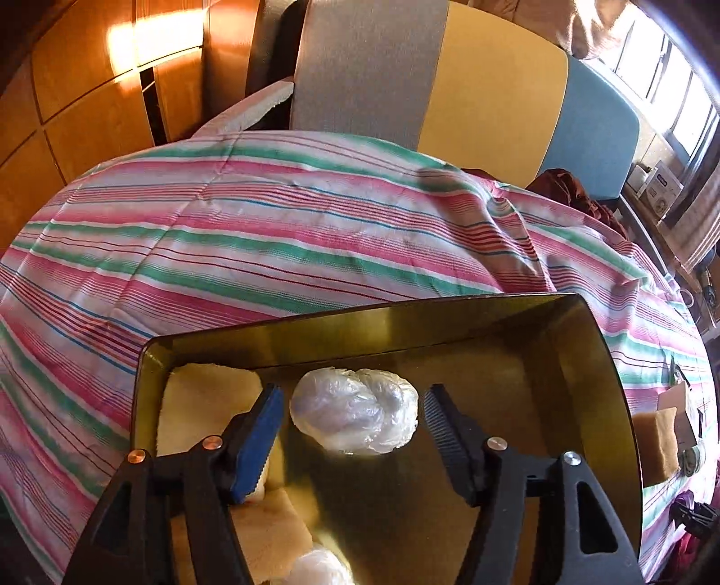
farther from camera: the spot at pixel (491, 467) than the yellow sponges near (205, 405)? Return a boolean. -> false
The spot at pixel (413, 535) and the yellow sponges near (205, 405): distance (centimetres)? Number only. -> 12.9
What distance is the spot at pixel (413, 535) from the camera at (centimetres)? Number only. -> 11.4
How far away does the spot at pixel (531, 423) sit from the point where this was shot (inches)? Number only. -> 5.9
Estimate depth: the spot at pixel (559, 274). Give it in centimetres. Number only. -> 23.7
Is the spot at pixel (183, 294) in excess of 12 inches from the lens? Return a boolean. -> false
